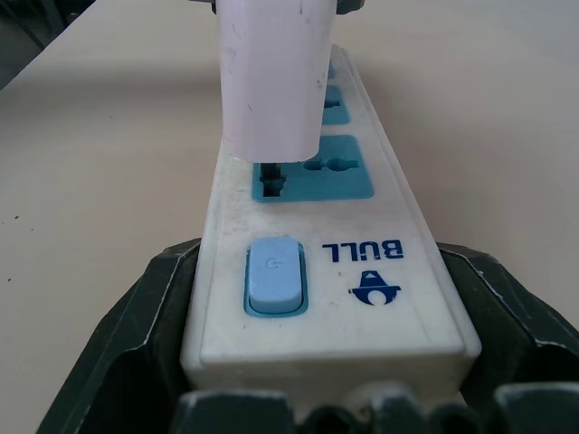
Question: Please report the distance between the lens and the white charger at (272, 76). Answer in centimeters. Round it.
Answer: Close to 7 cm.

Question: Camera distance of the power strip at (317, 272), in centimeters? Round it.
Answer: Roughly 8 cm from the viewpoint.

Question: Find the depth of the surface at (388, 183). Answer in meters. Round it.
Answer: Estimated at 0.10 m.

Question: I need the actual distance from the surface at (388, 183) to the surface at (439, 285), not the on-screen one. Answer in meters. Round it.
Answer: Approximately 0.03 m.

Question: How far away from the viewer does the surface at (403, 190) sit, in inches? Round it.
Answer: The camera is 4 in from the surface at (403, 190).

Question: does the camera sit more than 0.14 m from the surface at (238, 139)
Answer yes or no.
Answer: no

